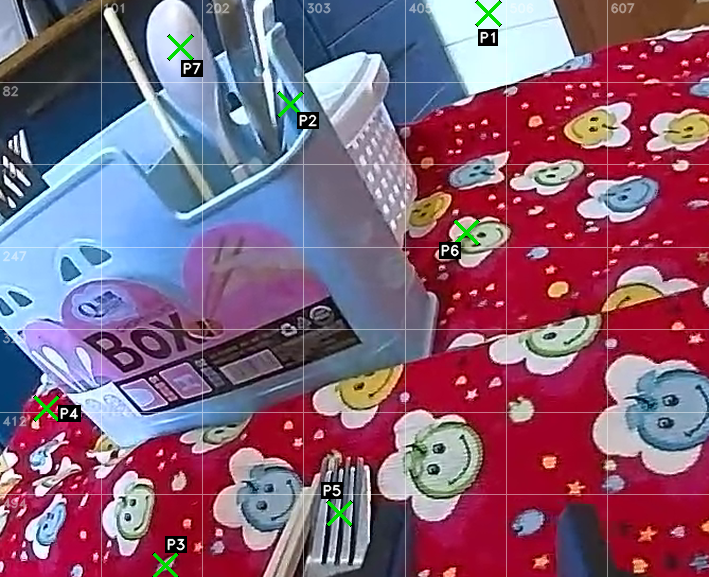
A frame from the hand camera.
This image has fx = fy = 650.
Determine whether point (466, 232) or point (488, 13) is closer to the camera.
It looks like point (466, 232) is nearer.

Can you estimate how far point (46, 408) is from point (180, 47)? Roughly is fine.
Roughly 305 mm in a straight line.

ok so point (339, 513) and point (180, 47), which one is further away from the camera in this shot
The more distant is point (180, 47).

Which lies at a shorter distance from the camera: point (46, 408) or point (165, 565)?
Looks like point (165, 565).

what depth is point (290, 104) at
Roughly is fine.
Close to 240 mm.

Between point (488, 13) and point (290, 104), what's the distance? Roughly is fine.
I'd say 1282 mm.

